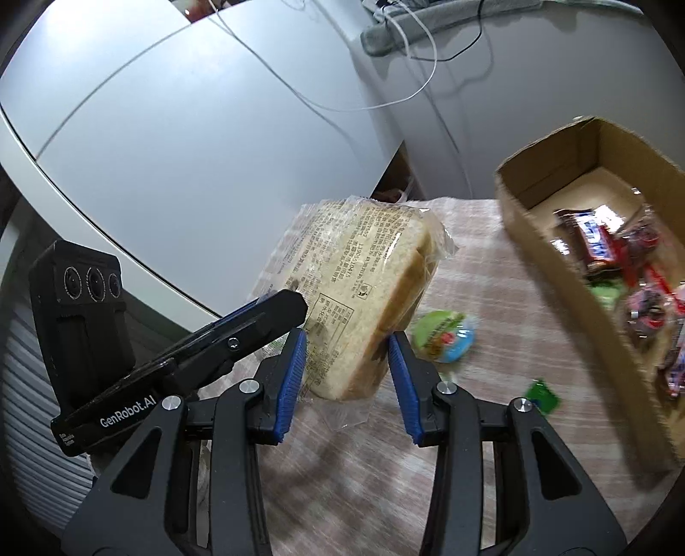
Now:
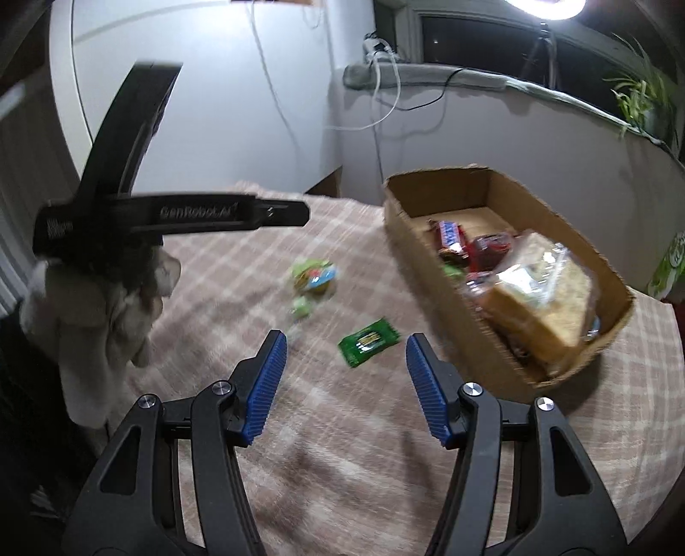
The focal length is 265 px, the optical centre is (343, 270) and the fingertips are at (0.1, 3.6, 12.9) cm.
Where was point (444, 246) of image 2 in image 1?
[592, 258]
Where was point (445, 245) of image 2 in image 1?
[593, 256]
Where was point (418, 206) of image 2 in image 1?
[534, 192]
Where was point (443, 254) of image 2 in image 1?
[595, 271]
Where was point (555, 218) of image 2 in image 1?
out of view
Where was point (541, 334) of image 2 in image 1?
out of view
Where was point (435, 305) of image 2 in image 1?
[593, 345]
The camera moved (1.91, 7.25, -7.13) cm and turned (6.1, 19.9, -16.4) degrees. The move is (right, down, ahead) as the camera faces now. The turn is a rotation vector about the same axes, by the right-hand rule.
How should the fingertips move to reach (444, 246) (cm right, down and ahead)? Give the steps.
Same point in image 1: (592, 258)
Lens distortion: too large to triangulate
Estimated depth ~ 24.0 cm
Right of the camera ~ 9.6 cm
Down from the camera ~ -2.3 cm
From the fingertips = (right, down, depth) - fingertips = (9.6, -2.3, 24.0) - (0.1, 3.6, 12.9) = (9.5, -5.9, 11.1) cm
Between the fingers? no
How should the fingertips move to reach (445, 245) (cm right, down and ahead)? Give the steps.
Same point in image 1: (593, 256)
Lens distortion: too large to triangulate
Estimated depth ~ 24.1 cm
Right of the camera ~ 9.7 cm
Down from the camera ~ -2.4 cm
From the fingertips = (right, down, depth) - fingertips = (9.7, -2.4, 24.1) - (0.1, 3.6, 12.9) = (9.6, -6.0, 11.2) cm
Between the fingers? no
